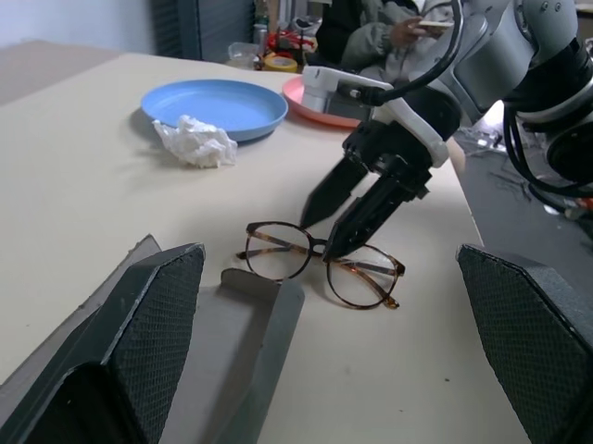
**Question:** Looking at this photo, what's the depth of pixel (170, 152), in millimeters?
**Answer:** Approximately 391 millimeters.

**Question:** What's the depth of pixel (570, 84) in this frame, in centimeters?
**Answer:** I'd say 26.6 centimeters.

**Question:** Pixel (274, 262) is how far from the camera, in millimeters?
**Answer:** Pixel (274, 262) sits about 284 millimeters away.

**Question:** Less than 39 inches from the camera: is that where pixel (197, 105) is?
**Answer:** Yes.

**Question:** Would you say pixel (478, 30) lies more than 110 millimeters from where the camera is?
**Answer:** Yes.

